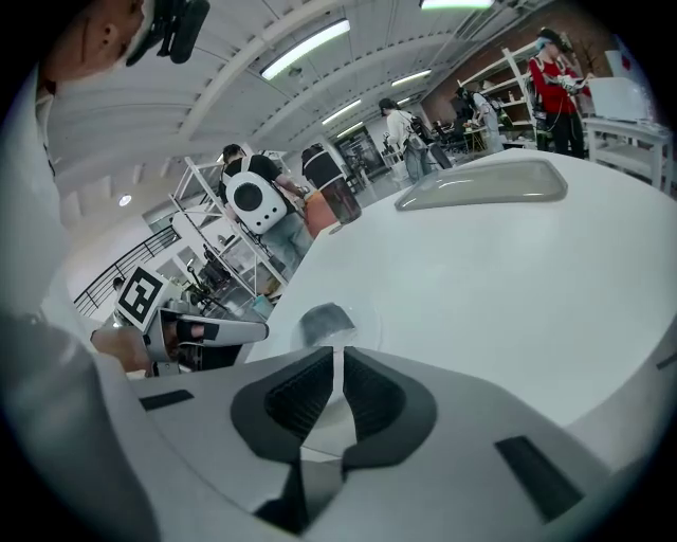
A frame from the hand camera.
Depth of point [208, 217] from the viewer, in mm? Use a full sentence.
Point [208, 217] is at a depth of 1511 millimetres.

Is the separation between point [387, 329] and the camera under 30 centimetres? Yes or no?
yes

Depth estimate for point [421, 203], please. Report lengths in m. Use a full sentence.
Seen from the camera, point [421, 203] lies at a depth of 0.308 metres.

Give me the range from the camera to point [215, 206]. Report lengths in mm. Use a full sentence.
Point [215, 206] sits 1342 millimetres from the camera.

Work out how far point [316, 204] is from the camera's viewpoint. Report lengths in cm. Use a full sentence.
Looking through the camera, point [316, 204] is about 149.7 centimetres away.

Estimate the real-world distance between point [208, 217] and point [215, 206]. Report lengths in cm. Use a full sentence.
Measured in 3D, the distance from point [208, 217] to point [215, 206] is 29.4 centimetres.

